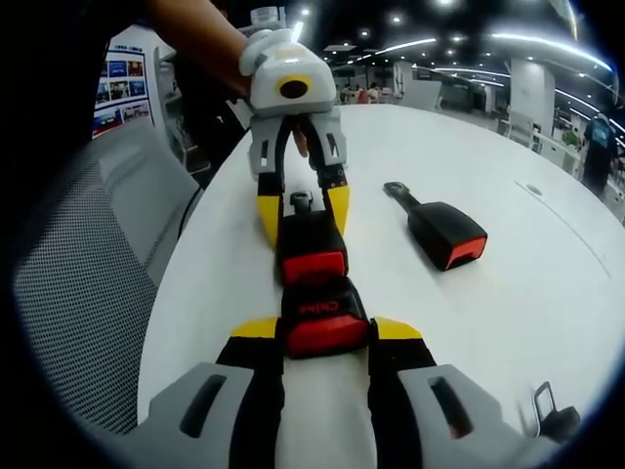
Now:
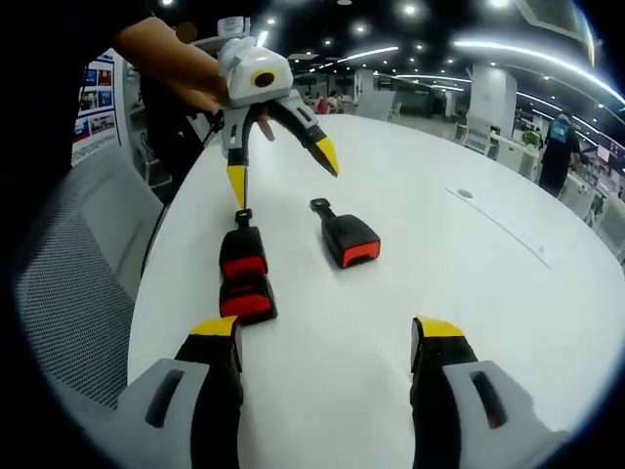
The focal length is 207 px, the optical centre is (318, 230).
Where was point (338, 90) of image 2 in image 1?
[378, 82]
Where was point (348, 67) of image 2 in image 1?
[386, 60]
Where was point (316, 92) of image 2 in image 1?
[356, 84]
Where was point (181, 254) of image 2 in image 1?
[219, 244]
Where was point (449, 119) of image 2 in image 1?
[489, 115]
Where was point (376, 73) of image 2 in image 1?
[415, 66]
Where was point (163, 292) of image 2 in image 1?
[192, 294]
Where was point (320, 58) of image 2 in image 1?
[358, 49]
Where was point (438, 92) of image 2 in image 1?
[478, 86]
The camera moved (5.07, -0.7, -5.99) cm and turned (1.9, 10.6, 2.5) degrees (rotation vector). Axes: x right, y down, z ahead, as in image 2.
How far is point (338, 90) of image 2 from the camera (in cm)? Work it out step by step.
Match in image 1: (378, 82)
Lens distortion: too large to triangulate
Depth ≈ 518.8 cm
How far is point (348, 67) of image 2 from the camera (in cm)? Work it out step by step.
Match in image 1: (386, 60)
Lens distortion: too large to triangulate
Depth ≈ 476.7 cm
